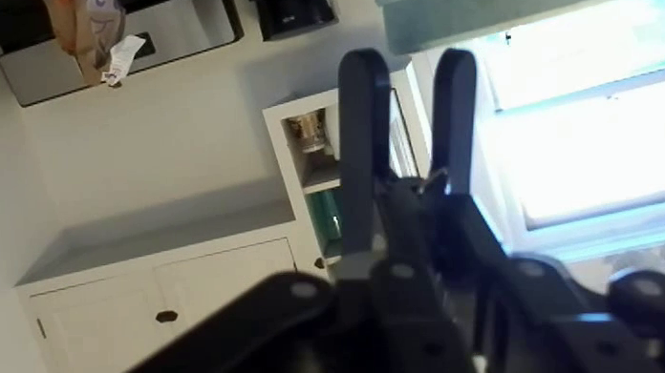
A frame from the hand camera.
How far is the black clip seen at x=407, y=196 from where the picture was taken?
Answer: 161 mm, roughly.
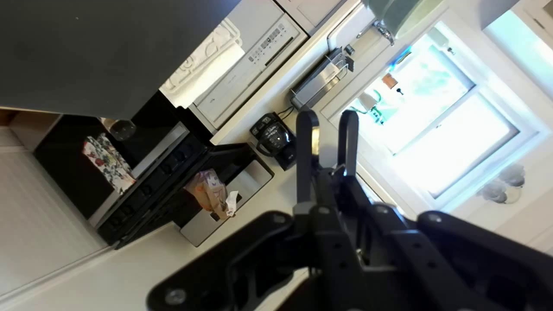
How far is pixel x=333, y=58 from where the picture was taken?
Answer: 1717 mm, roughly.
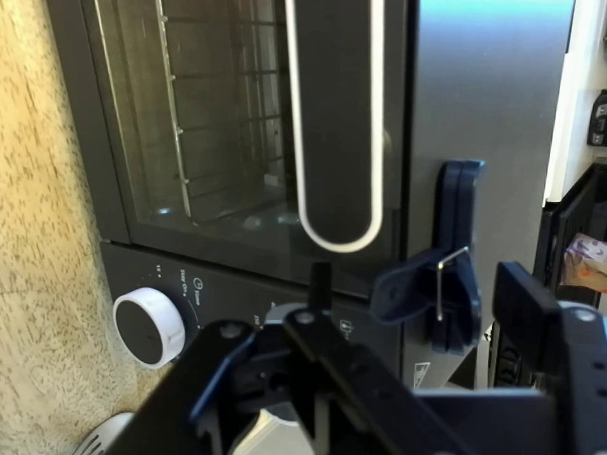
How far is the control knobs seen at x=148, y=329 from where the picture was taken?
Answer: 236 mm, roughly.
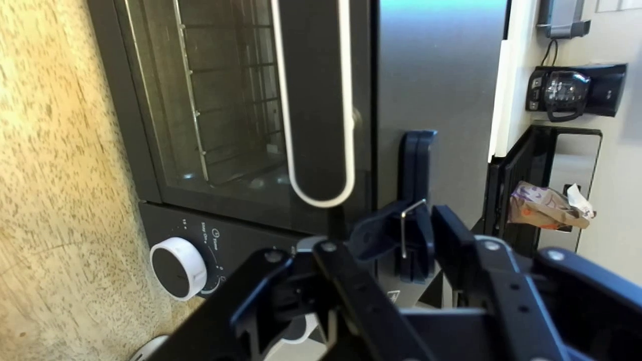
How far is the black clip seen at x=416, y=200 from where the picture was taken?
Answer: 179 mm, roughly.
